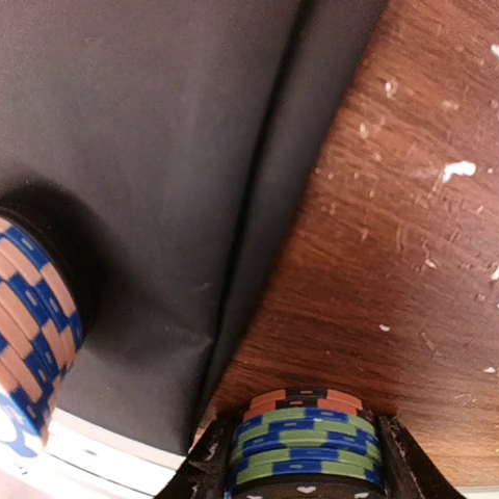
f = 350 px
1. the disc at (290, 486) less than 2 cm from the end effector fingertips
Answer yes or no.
no
